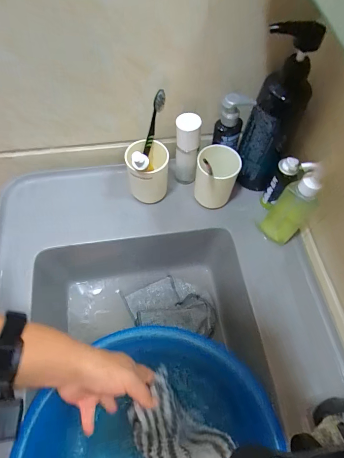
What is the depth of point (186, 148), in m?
0.476
